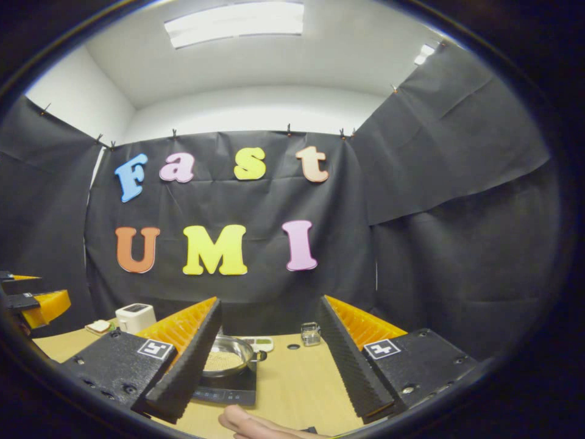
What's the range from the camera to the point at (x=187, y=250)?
950 mm
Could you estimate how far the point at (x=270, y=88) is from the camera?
2087 mm
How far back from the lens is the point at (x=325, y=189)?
1175 mm
